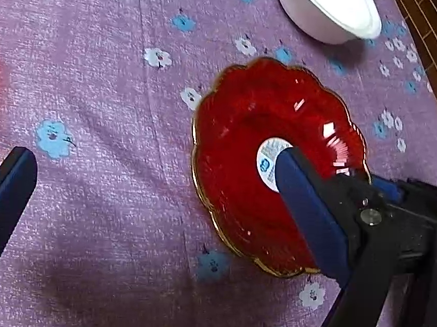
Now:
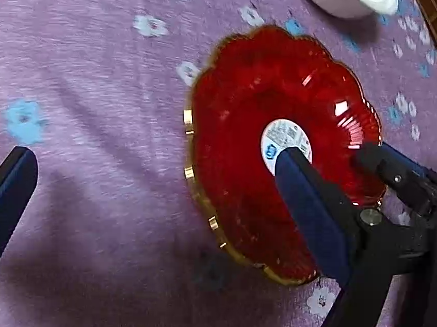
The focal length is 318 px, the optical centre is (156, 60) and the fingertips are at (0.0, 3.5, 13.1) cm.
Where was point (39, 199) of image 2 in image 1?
[65, 203]
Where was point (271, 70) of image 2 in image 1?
[264, 96]
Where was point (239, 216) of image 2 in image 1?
[237, 218]
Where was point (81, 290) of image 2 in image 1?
[99, 282]
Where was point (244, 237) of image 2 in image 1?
[241, 236]
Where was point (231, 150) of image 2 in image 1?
[230, 163]
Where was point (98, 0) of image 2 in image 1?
[111, 35]
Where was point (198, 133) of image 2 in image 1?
[201, 148]
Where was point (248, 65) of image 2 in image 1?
[244, 92]
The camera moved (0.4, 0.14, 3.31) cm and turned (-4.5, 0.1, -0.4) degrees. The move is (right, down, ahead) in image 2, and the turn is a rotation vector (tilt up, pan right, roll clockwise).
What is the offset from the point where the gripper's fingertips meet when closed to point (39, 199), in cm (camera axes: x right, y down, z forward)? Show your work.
In image 1: (65, 203)
Lens distortion: too large to triangulate
Depth by eye ≈ 13.3 cm
Right of the camera ≈ -5.6 cm
Down from the camera ≈ 6.6 cm
From the fingertips = (right, down, depth) - fingertips = (-5.6, 6.6, 13.3) - (0.0, 3.5, 13.1) = (-5.6, 3.1, 0.2) cm
If I closed now, would that point be between the fingertips? no
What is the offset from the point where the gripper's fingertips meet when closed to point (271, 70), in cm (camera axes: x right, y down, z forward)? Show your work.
In image 1: (264, 96)
Lens distortion: small
Without the rotation = (264, 96) rotated by (4.5, -0.1, 0.4) degrees = (263, 72)
Shift in x = 263 - 271 = -8 px, too small to triangulate
Depth by eye ≈ 20.3 cm
Right of the camera ≈ 7.7 cm
Down from the camera ≈ 0.7 cm
From the fingertips = (right, down, depth) - fingertips = (7.7, 0.7, 20.3) - (0.0, 3.5, 13.1) = (7.7, -2.8, 7.2) cm
If I closed now, would that point be between the fingertips? no
